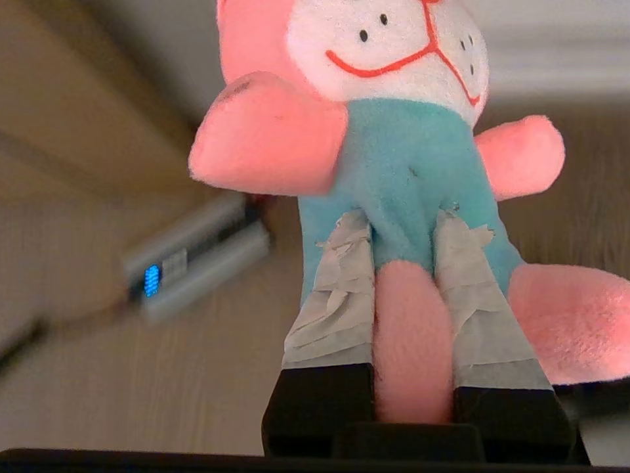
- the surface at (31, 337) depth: 0.712 m
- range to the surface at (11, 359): 0.710 m
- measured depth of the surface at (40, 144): 0.488 m
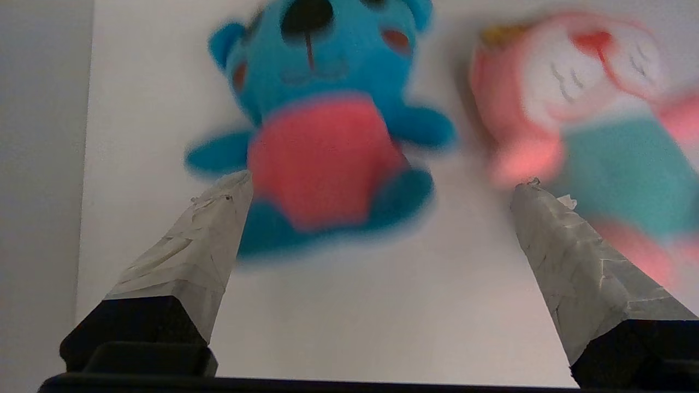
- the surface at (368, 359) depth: 0.210 m
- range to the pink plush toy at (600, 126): 0.211 m
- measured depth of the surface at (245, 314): 0.216 m
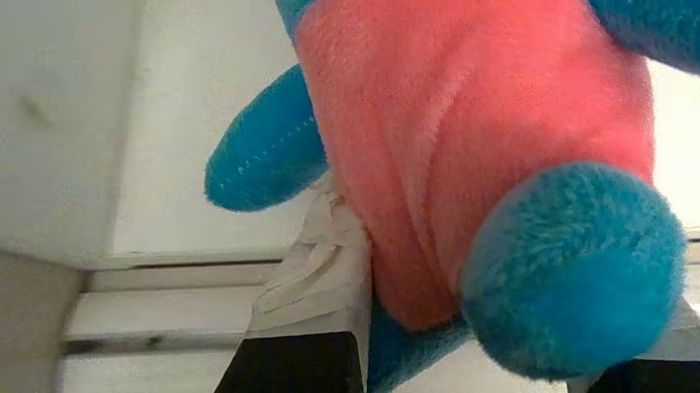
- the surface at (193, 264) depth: 0.206 m
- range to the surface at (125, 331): 0.203 m
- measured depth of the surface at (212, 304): 0.201 m
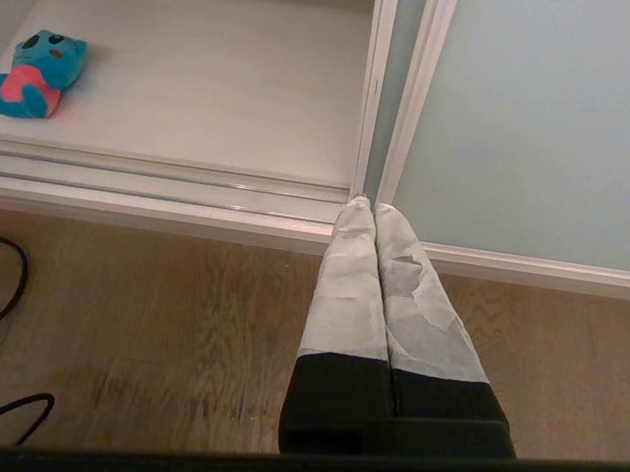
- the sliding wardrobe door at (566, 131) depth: 0.398 m
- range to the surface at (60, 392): 0.641 m
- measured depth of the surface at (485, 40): 0.327 m
